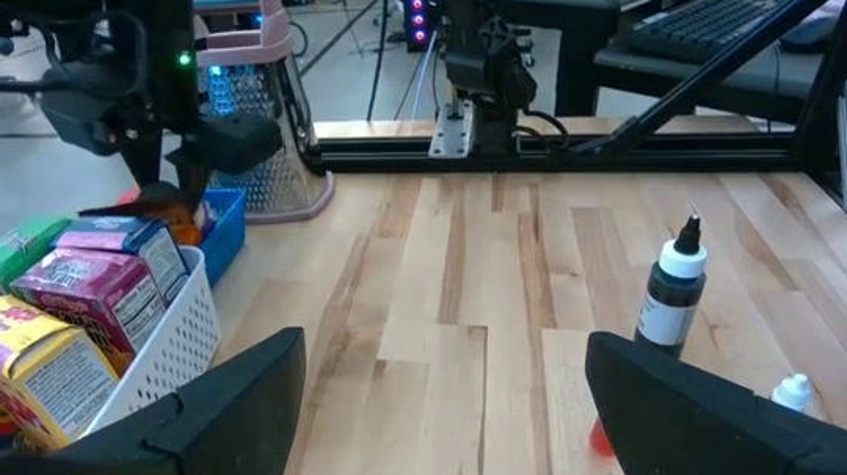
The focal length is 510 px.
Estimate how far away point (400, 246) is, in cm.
53.5
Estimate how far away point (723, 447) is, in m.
0.068
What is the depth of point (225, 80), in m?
0.527
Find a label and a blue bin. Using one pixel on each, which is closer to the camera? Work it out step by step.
Label: at (664, 320), depth: about 36.1 cm
Blue bin: at (228, 199), depth: about 53.7 cm
Comparison: 36.1 < 53.7
Answer: label
